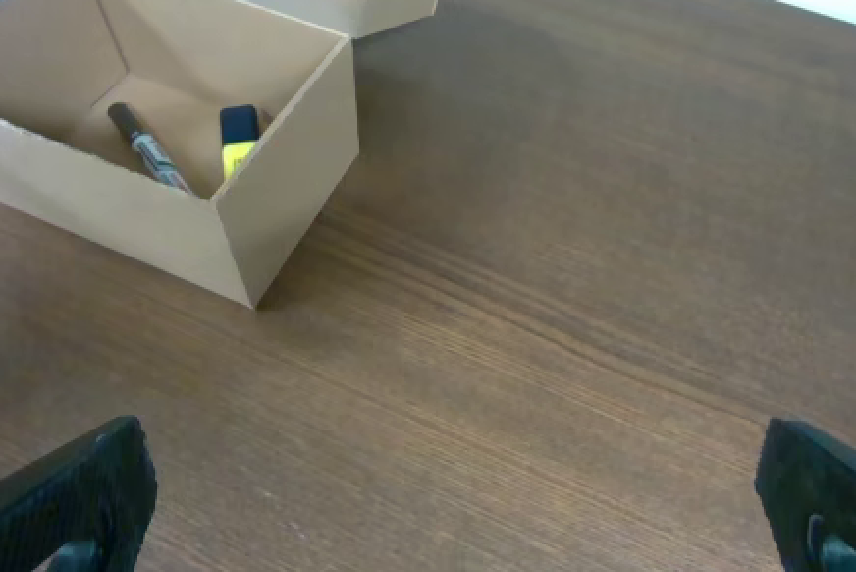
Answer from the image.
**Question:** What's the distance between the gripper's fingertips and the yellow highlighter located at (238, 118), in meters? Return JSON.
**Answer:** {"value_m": 0.380}

